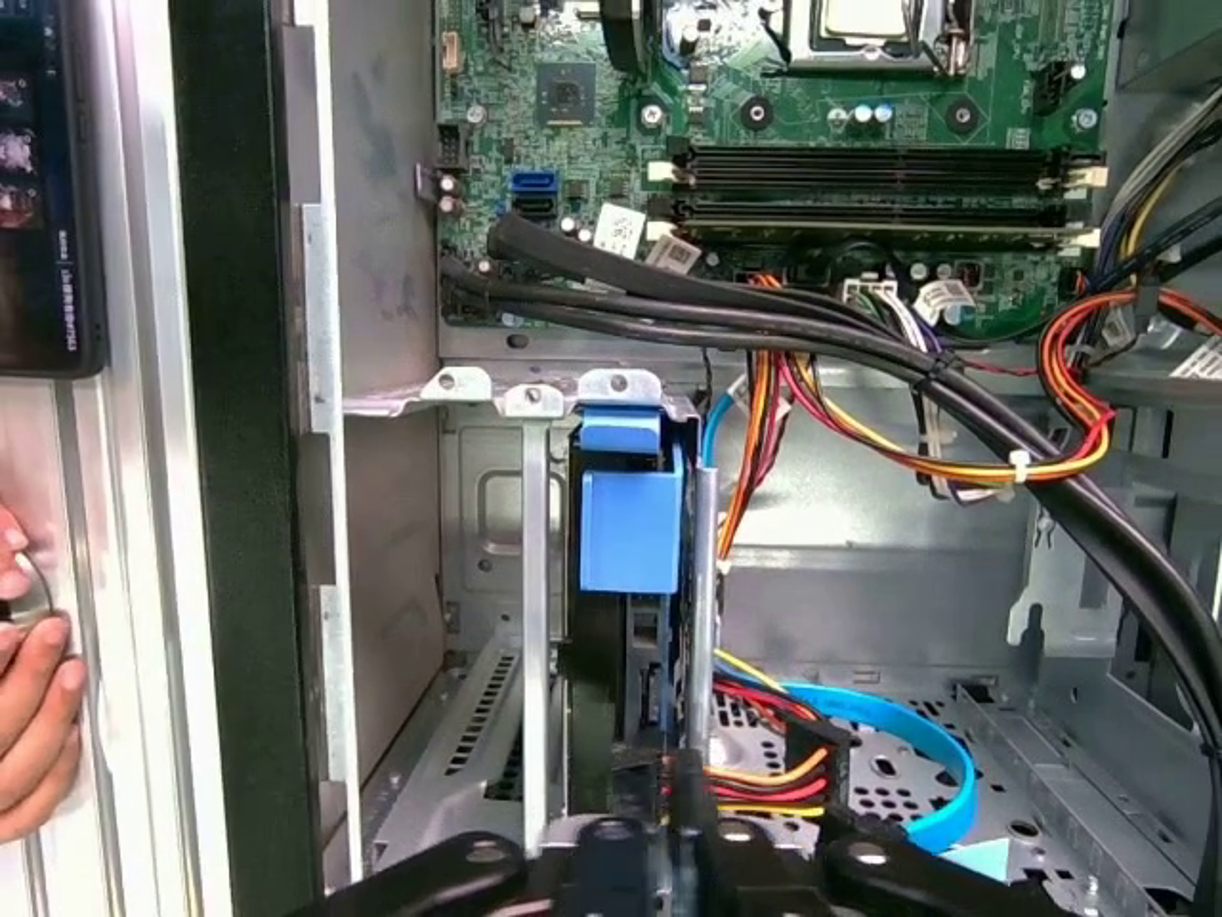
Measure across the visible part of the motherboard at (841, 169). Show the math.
Real span ≈ 23.3 cm
Edges: (436, 169), (1100, 169)
Apparent span = 1100 − 436 = 664 px
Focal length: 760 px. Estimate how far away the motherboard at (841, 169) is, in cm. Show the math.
Distance = focal length × real span ÷ apparent span = 760 × 23.3 ÷ 664 = 26.7 cm
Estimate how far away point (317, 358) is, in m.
0.149
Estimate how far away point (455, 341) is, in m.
0.303
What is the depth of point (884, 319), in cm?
25.1
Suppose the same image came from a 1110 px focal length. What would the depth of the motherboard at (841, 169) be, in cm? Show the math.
Distance = focal length × real span ÷ apparent span = 1110 × 23.3 ÷ 664 = 39.0 cm
